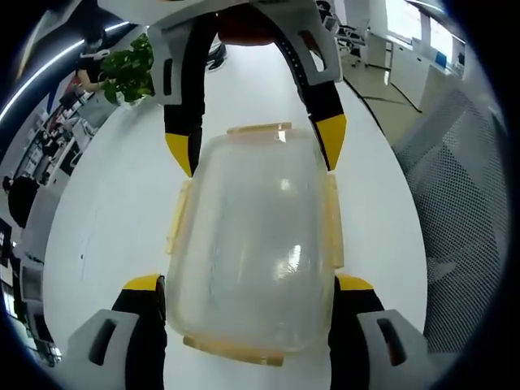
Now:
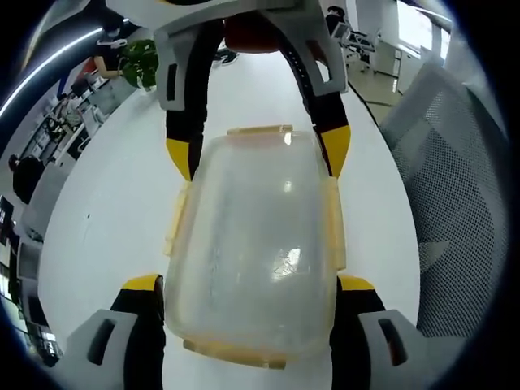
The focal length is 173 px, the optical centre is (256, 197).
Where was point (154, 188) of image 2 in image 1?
[143, 232]
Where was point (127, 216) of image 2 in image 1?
[121, 263]
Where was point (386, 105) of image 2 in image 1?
[380, 99]
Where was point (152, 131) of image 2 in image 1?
[136, 155]
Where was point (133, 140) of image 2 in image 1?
[118, 165]
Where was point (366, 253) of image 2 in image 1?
hidden
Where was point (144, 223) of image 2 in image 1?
[138, 274]
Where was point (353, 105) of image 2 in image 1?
[362, 116]
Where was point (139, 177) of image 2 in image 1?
[126, 216]
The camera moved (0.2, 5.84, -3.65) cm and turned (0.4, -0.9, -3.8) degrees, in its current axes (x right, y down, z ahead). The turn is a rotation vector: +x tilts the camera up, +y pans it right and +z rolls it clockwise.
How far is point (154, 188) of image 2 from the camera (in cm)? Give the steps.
Same point in image 1: (143, 232)
Lens distortion: too large to triangulate
Depth by eye ≈ 25.1 cm
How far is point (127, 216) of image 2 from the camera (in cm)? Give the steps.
Same point in image 1: (121, 263)
Lens distortion: too large to triangulate
Depth by eye ≈ 23.5 cm
